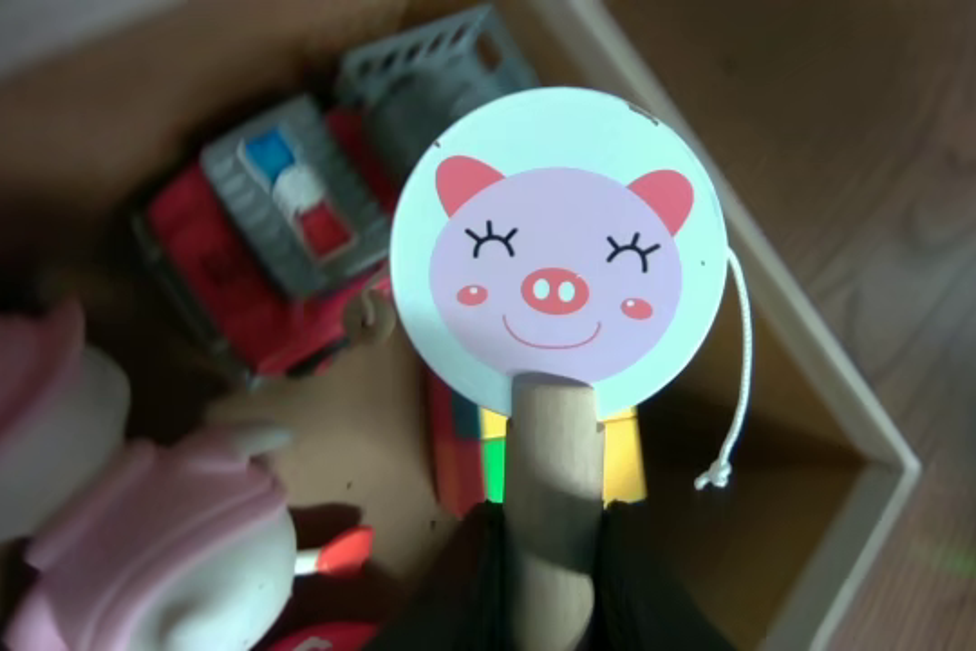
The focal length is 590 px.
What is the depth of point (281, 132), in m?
0.127
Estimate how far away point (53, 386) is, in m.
0.122
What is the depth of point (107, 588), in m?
0.122
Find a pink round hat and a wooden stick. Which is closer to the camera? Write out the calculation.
Pink round hat: pixel (18, 353), depth ≈ 12.1 cm
Wooden stick: pixel (553, 505), depth ≈ 8.3 cm
Depths: 8.3 < 12.1
Closer to the camera: wooden stick
